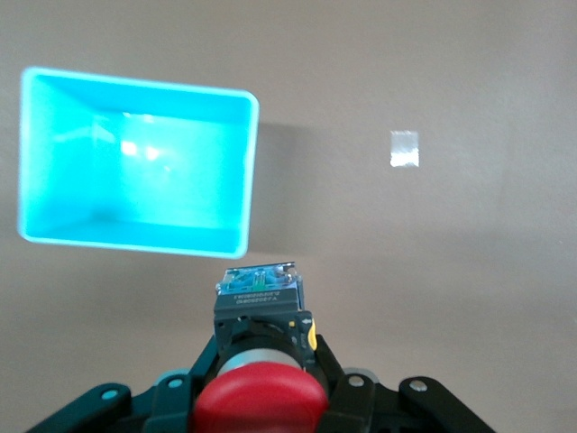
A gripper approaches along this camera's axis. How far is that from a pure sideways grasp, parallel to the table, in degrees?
84 deg
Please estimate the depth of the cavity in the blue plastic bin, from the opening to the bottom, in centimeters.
6.9 centimetres
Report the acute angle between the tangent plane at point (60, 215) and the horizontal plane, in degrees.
83 deg
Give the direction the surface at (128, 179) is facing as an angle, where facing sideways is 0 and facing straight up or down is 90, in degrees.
89 deg
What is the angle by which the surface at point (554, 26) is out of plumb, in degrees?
90 deg
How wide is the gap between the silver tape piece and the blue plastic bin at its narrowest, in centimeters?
11.8 centimetres
